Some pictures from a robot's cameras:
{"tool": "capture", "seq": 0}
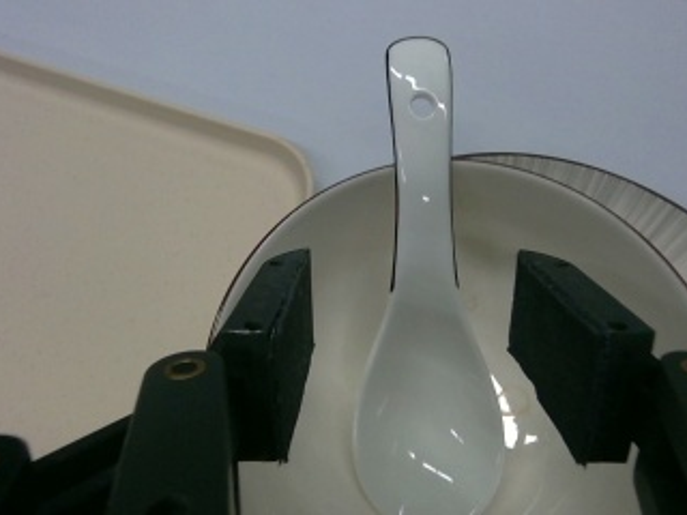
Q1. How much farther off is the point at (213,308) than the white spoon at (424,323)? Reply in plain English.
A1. Around 2.0 inches, I think.

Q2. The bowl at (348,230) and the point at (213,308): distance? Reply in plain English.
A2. Around 3.2 inches.

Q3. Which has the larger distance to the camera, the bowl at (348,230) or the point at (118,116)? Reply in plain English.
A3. Looks like the point at (118,116).

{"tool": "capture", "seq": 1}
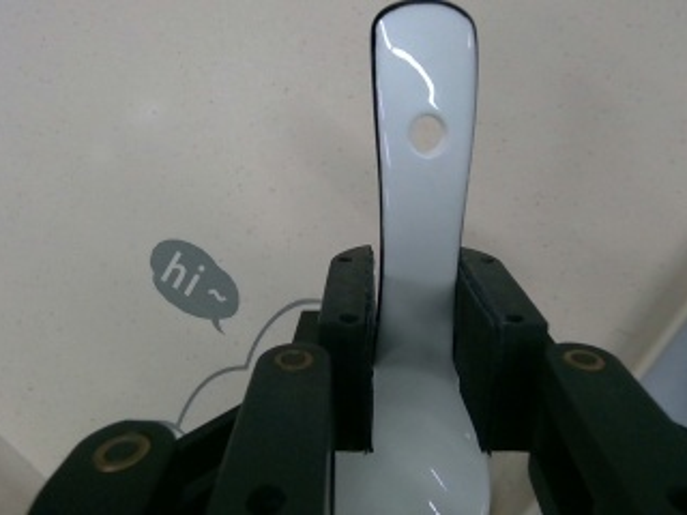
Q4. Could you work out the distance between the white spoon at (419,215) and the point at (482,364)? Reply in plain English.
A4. Straight line: 1.1 inches.

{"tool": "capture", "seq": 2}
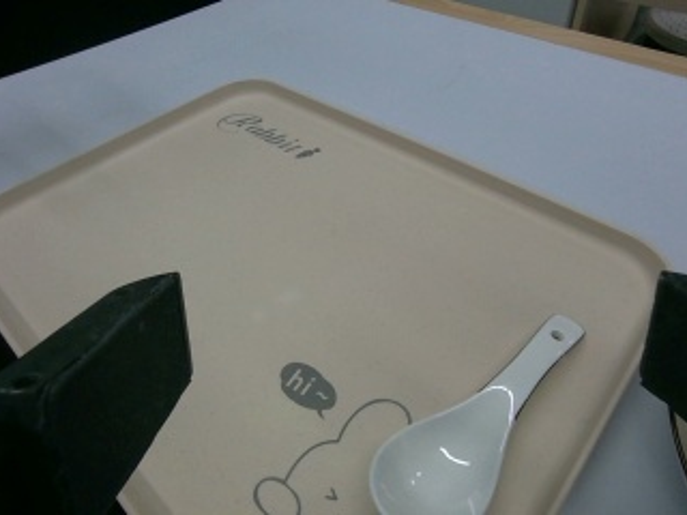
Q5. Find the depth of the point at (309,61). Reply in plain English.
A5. Depth: 18.3 inches.

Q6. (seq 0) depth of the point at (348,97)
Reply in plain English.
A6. It's 9.3 inches away.

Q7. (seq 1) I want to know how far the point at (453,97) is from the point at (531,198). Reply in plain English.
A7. Roughly 2.5 inches in a straight line.

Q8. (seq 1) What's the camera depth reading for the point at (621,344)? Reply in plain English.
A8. It's roughly 4.8 inches from the lens.

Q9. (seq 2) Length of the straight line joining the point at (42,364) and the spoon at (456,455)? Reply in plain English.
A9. Roughly 6.5 inches in a straight line.

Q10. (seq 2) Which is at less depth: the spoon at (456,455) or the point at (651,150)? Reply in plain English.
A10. That's the spoon at (456,455).

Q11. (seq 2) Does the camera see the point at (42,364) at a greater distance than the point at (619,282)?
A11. Nope

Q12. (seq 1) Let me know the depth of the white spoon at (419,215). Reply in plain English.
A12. Somewhere near 3.4 inches.

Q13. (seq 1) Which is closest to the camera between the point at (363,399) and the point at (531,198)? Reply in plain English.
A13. That's the point at (363,399).

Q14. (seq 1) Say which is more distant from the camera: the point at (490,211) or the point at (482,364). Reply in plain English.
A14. The point at (490,211), it's more distant.

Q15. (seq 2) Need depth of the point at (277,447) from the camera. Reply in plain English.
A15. About 7.9 inches.

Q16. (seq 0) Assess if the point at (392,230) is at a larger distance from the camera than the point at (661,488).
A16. Yep

